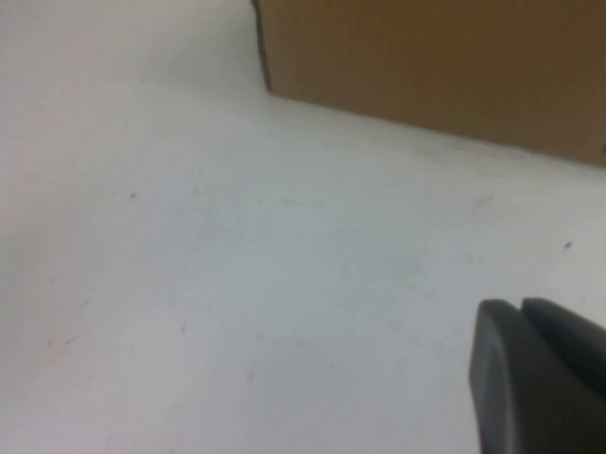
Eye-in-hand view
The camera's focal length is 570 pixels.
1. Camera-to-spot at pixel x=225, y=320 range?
336 mm
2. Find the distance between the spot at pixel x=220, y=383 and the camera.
307 mm
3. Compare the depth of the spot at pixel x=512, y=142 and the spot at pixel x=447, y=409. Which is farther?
The spot at pixel x=512, y=142
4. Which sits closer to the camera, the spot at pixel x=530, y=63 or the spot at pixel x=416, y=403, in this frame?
The spot at pixel x=416, y=403
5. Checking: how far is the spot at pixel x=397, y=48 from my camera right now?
408 mm
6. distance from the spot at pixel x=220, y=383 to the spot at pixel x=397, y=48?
261 mm
